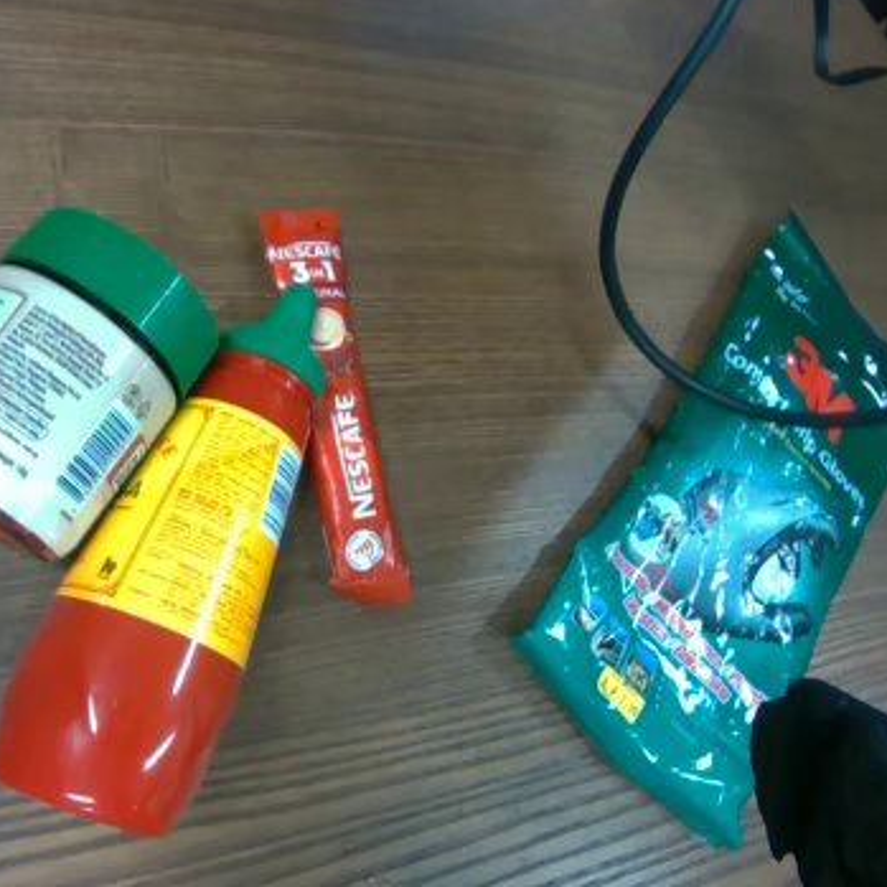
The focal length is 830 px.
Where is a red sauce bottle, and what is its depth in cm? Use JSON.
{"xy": [118, 700], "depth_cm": 20.9}
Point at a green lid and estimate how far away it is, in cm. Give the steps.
Pixel: (72, 242)
Edge pixels: (36, 222), (211, 357)
Apparent size = √((211 - 36)² + (357 - 222)²) = 221 px
True size ≈ 6.1 cm
Distance = focal length × true size / apparent size = 830 × 6.1 / 221 = 22.9 cm
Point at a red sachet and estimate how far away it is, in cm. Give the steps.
Pixel: (298, 230)
Edge pixels: (298, 210), (374, 602)
Apparent size = √((374 - 298)² + (602 - 210)²) = 399 px
True size ≈ 15.0 cm
Distance = focal length × true size / apparent size = 830 × 15.0 / 399 = 31.2 cm
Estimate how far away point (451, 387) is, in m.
0.342
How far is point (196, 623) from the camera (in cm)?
22.2
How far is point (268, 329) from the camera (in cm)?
27.5
